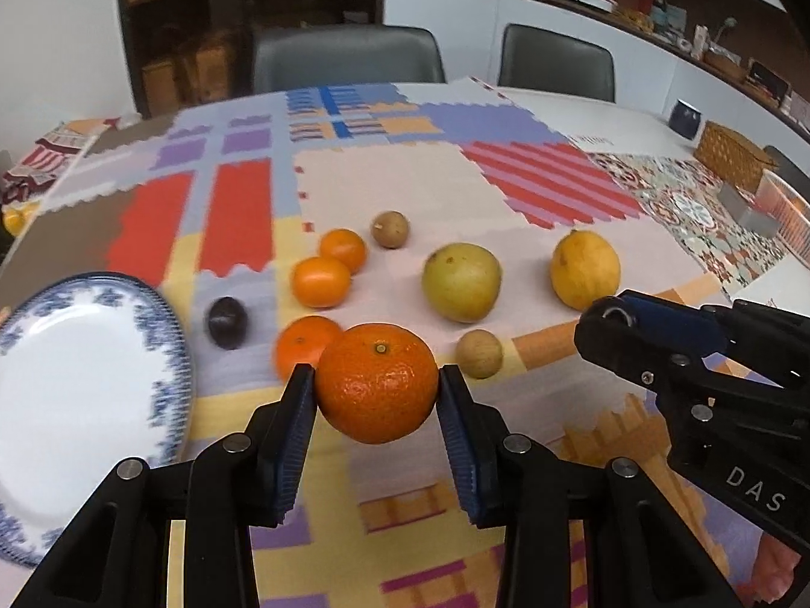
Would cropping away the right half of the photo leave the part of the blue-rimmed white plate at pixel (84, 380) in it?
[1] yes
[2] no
1
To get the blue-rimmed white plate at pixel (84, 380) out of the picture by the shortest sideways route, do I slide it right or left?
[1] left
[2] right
1
